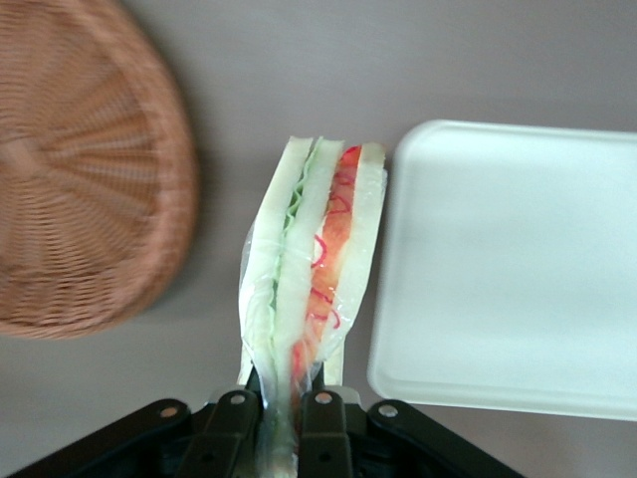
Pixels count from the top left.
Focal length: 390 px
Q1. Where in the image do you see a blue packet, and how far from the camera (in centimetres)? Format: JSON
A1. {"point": null, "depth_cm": null}

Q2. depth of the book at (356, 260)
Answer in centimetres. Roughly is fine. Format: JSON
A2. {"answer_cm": null}

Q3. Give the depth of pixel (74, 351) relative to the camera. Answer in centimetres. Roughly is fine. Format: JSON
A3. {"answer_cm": 39}

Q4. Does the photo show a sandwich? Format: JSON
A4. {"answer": true}

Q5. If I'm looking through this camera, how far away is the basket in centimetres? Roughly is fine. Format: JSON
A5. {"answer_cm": 32}

